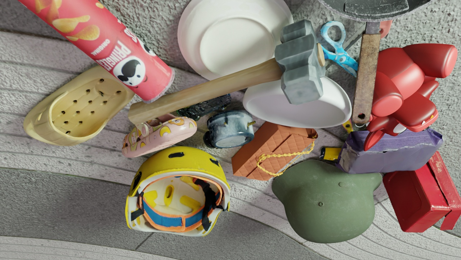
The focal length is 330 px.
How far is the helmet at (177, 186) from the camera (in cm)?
70.4
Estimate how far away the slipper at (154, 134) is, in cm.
61.2
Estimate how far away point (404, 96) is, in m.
0.507
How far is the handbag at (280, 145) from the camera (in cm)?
71.2
